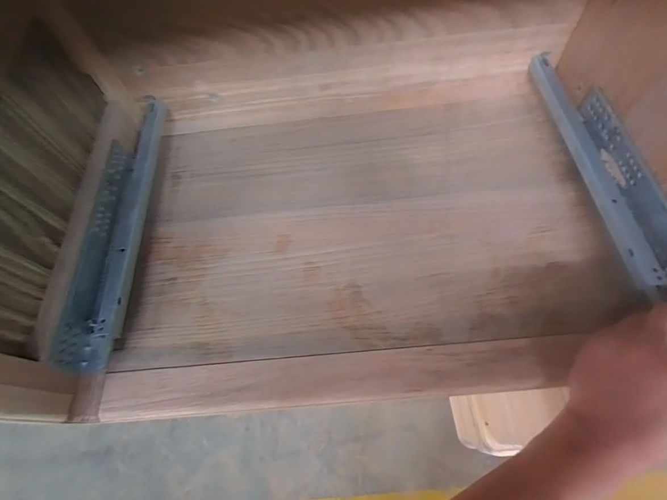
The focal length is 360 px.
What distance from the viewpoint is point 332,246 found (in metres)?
0.406

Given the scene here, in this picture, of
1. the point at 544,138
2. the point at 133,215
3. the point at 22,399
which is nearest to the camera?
the point at 22,399

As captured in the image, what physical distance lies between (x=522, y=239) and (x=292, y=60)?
1.183 feet

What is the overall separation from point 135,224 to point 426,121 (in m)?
0.388

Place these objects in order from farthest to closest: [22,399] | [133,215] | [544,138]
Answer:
[544,138] > [133,215] > [22,399]

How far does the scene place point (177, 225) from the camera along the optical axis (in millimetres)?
444

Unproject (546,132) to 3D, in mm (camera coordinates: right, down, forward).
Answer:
(278, -153, 468)

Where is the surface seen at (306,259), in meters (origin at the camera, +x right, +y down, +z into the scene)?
(-0.030, 0.010, 0.399)

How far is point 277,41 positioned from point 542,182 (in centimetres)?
36.8

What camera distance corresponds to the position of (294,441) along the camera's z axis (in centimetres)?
124.5

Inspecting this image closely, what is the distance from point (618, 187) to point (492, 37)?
0.239 m

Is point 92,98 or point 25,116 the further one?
point 92,98

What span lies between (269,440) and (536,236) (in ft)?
3.814

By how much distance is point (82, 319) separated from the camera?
342 millimetres

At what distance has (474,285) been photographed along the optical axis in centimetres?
37.9

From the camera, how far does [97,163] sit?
42.7 centimetres

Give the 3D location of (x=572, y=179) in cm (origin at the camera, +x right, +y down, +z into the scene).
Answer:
(28.5, -8.4, 42.8)

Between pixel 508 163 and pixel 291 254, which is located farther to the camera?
pixel 508 163

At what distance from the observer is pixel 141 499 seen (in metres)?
1.161

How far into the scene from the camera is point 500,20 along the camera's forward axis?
44.4 centimetres

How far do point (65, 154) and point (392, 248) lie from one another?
0.372m

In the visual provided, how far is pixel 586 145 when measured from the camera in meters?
0.403
